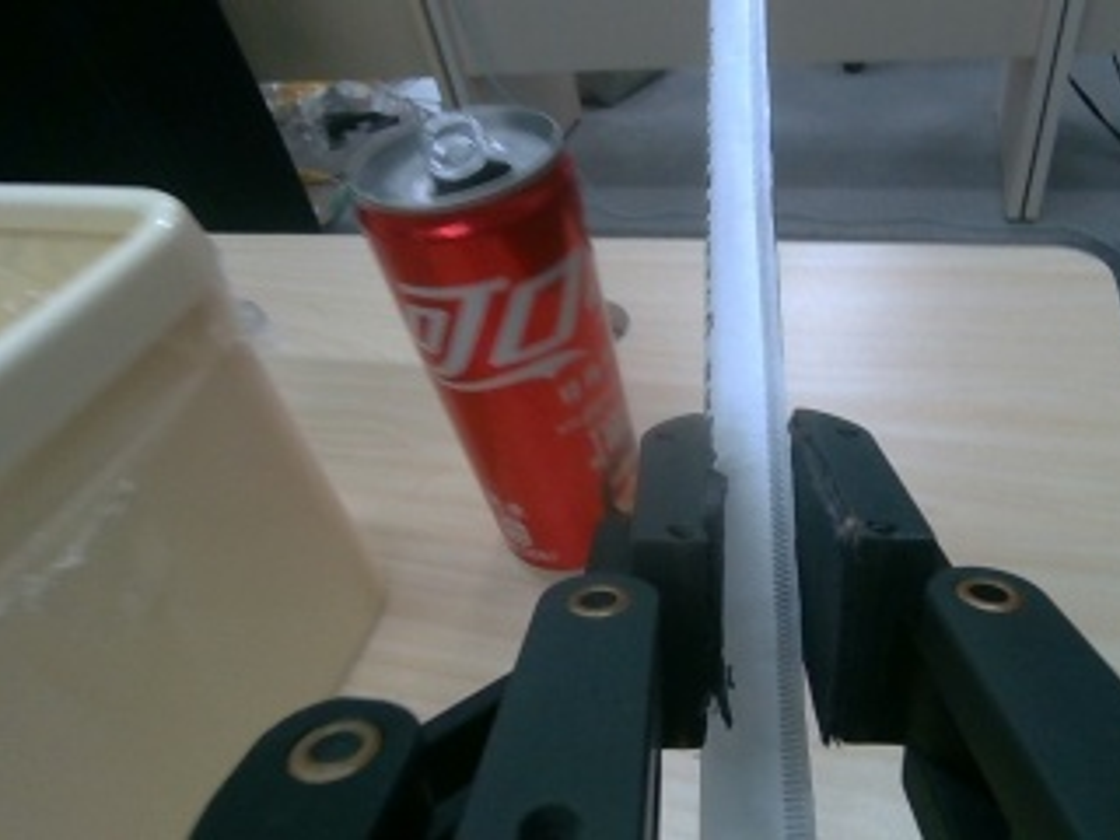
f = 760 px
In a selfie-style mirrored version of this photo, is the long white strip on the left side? yes
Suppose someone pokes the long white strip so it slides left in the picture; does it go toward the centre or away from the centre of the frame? toward the centre
